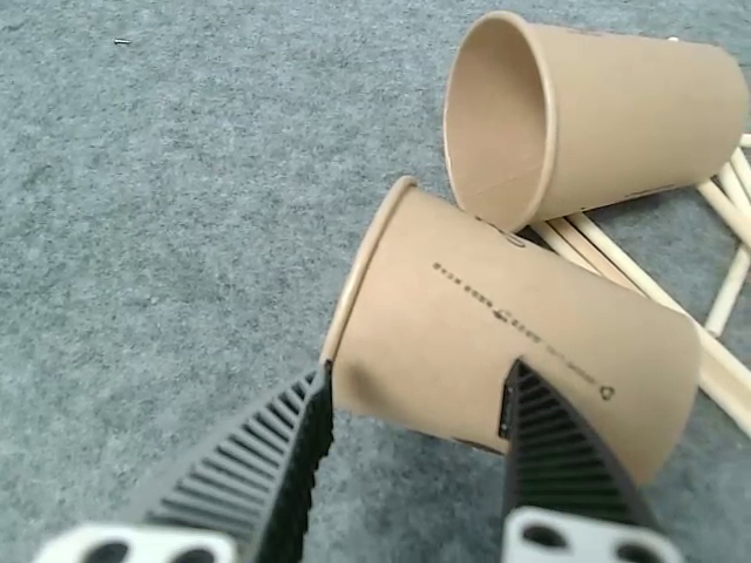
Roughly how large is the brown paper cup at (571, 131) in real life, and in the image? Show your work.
Actual span: about 10.4 cm
Opposite edges: (445, 111), (728, 156)
Span in the image = sqrt((728 - 445)^2 + (156 - 111)^2) = 287 px
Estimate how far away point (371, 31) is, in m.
0.276
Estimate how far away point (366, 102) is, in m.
0.249
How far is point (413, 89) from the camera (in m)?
0.252
